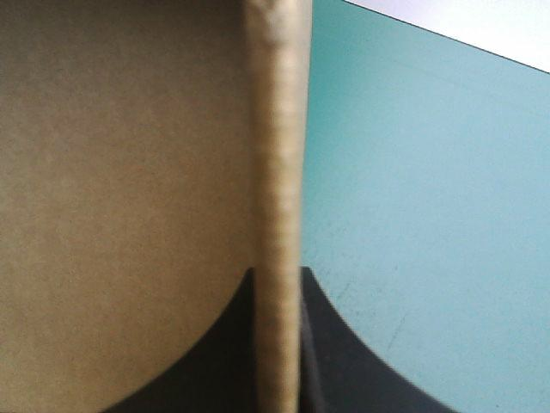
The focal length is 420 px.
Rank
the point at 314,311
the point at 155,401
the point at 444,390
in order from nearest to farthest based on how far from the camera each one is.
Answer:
1. the point at 155,401
2. the point at 314,311
3. the point at 444,390

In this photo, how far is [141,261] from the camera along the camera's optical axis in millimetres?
147

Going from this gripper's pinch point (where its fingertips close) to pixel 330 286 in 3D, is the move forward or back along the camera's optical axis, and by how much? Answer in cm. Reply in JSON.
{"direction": "forward", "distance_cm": 20.7}

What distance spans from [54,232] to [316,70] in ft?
1.081

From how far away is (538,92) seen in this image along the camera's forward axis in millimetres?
407

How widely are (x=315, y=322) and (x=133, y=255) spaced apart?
8.2cm

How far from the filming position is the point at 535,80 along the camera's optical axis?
415 mm

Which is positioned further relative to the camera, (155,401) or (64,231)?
(64,231)

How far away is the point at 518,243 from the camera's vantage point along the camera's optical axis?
34.0cm

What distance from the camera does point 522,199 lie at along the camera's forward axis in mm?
356

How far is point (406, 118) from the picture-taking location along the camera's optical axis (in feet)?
1.301

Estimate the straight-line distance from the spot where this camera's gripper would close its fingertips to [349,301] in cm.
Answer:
21.6

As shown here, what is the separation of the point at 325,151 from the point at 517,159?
0.166m

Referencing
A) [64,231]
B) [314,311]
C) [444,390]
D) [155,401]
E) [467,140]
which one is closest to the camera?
[155,401]

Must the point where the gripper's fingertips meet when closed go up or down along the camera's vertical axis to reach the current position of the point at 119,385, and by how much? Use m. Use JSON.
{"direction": "down", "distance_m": 0.040}

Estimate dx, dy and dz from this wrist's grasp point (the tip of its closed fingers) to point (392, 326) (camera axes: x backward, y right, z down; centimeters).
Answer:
(-19.3, 8.6, 7.1)

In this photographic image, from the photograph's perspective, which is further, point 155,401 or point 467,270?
point 467,270

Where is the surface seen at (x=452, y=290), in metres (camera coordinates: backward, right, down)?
(-0.326, 0.136, 0.079)

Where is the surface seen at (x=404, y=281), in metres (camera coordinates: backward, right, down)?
(-0.329, 0.101, 0.073)

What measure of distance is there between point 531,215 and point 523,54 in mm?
196

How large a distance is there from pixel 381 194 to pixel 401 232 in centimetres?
3.7

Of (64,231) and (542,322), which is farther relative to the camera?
(542,322)

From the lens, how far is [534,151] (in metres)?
0.375

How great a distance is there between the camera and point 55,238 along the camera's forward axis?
147mm

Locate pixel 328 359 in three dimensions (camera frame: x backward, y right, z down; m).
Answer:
(-0.075, 0.010, 0.030)

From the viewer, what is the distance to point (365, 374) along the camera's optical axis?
0.070 m

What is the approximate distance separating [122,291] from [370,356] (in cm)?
10.1
